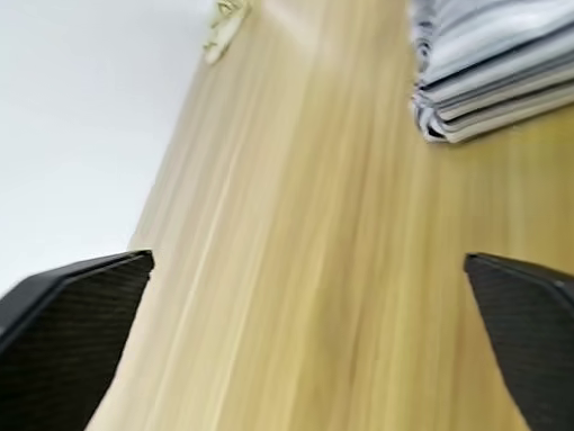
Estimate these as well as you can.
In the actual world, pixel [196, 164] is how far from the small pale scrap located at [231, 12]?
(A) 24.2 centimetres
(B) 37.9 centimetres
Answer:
B
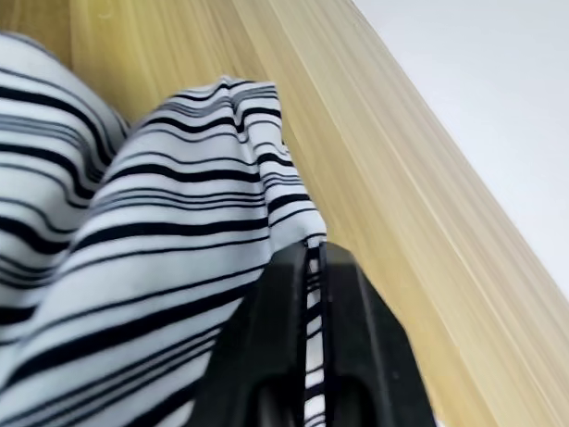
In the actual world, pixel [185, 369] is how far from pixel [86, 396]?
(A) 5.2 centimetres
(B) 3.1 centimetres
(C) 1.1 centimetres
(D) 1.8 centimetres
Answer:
B
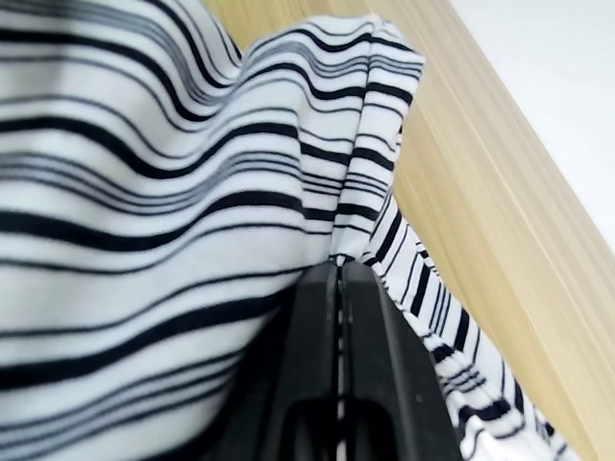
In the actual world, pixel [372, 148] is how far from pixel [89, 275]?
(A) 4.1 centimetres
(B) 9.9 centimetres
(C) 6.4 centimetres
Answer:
B
